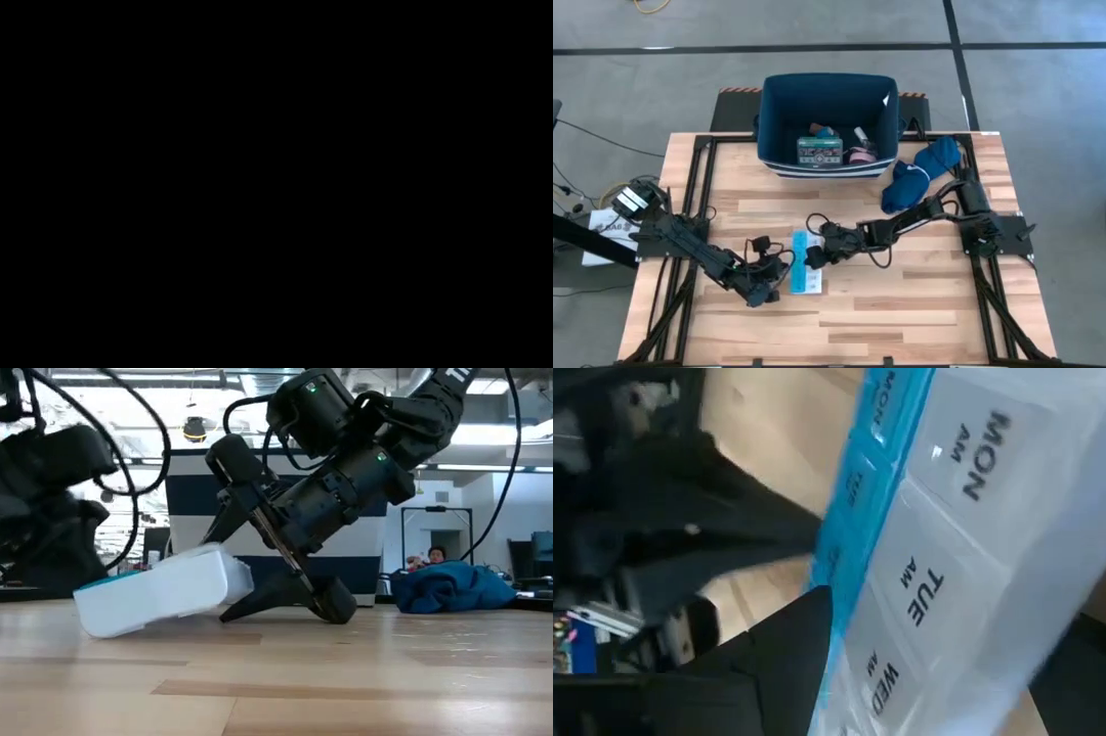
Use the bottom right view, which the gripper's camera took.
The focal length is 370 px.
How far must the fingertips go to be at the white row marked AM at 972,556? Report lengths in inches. 1.5in
